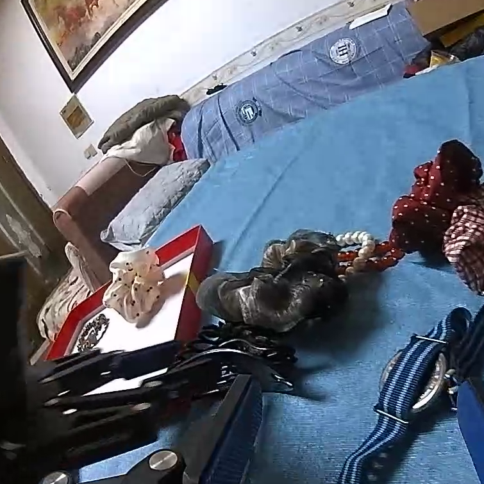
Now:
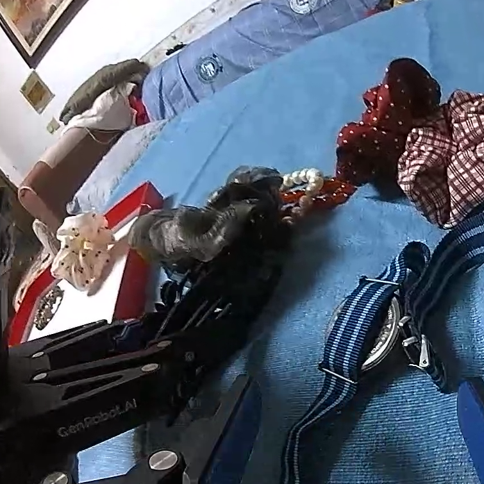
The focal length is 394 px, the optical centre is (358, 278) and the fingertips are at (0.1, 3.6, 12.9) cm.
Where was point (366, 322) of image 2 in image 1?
[418, 373]
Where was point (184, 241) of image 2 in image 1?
[263, 313]
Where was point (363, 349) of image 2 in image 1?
[414, 395]
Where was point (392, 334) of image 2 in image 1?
[439, 384]
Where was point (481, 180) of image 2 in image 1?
out of view
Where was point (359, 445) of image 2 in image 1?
[407, 473]
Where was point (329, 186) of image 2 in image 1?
[380, 250]
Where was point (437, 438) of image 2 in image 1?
[472, 468]
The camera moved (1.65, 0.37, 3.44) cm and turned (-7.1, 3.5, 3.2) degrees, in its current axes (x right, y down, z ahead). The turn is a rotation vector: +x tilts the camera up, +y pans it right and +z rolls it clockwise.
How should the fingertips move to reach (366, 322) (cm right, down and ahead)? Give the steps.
Match in image 1: (418, 373)
Lens distortion: too large to triangulate
Depth ≈ 16.0 cm
Right of the camera = (x - centre x) * depth / focal length = (366 - 358) * 16.0 / 394 = 0.3 cm
Down from the camera = (y - centre y) * depth / focal length = (322 - 278) * 16.0 / 394 = 1.8 cm
Offset = (right, down, depth) - fingertips = (0.3, 1.8, 16.0) - (0.1, 3.6, 12.9) = (0.2, -1.8, 3.1) cm
Between the fingers? no
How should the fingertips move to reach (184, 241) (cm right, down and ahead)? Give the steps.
Match in image 1: (263, 313)
Lens distortion: too large to triangulate
Depth ≈ 19.8 cm
Right of the camera ≈ -9.4 cm
Down from the camera ≈ -2.0 cm
Offset = (right, down, depth) - fingertips = (-9.4, -2.0, 19.8) - (0.1, 3.6, 12.9) = (-9.5, -5.6, 6.9) cm
Between the fingers? no
